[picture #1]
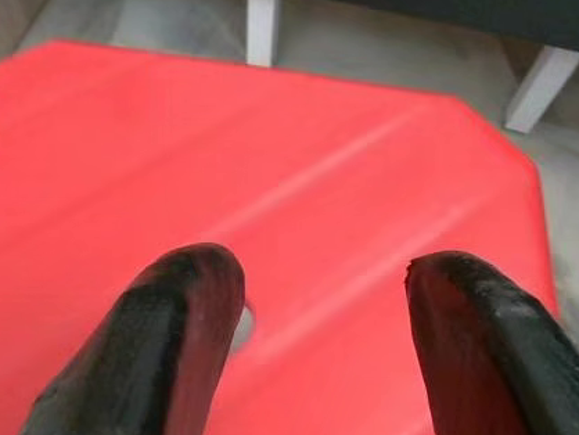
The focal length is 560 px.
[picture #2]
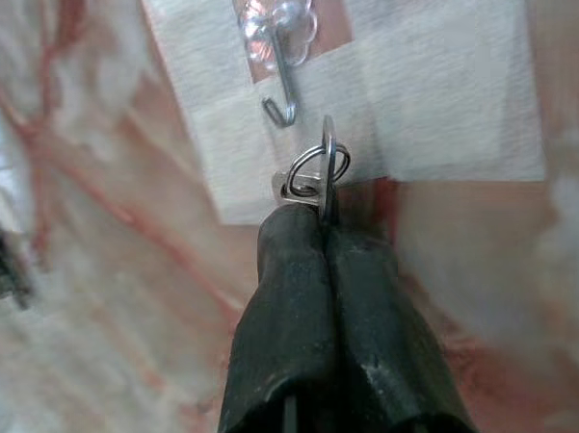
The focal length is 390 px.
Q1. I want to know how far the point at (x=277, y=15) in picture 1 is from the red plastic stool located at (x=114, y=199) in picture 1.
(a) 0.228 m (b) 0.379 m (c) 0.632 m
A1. c

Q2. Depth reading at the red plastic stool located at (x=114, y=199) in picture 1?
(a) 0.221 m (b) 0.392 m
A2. a

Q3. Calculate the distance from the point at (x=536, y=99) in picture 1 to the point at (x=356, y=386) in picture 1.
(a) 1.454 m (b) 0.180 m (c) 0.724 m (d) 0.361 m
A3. c

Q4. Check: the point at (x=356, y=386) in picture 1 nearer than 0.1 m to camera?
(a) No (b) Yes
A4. a

